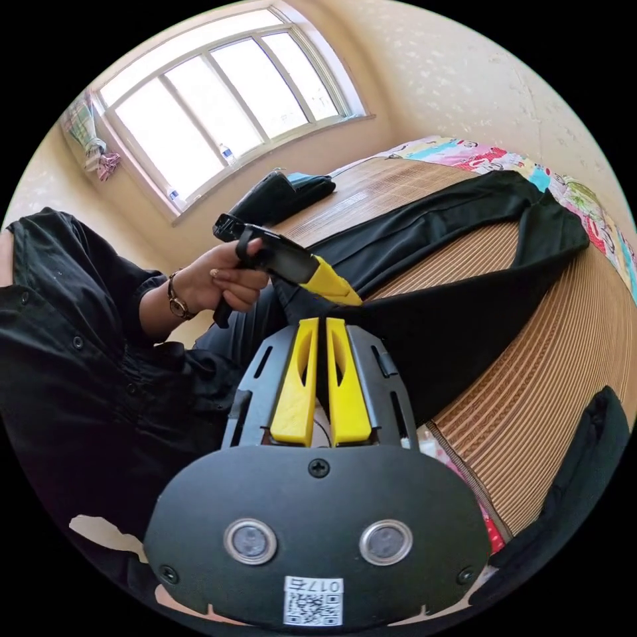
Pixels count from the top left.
Along the depth axis, the point at column 401, row 178 lies beyond the point at column 392, row 222 by 20.9 cm.
Along the depth axis, the point at column 321, row 180 lies beyond the point at column 357, row 282 by 34.4 cm.
Along the depth axis, the point at column 188, row 227 lies beyond the point at column 321, row 191 by 47.6 cm.
